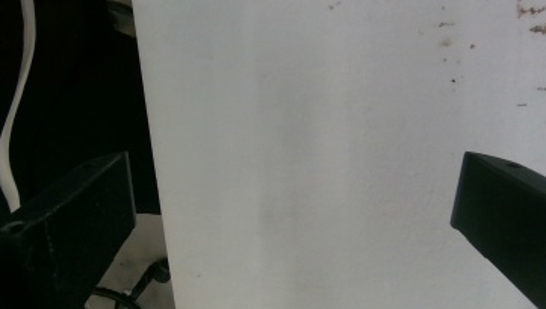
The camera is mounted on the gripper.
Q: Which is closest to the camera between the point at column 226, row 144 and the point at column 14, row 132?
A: That's the point at column 226, row 144.
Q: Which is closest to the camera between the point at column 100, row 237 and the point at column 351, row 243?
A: That's the point at column 100, row 237.
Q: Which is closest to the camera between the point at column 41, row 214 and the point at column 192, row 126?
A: That's the point at column 41, row 214.
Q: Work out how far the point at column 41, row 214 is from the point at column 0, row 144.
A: I get 0.323m.
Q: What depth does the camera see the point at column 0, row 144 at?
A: It's 0.299m away.
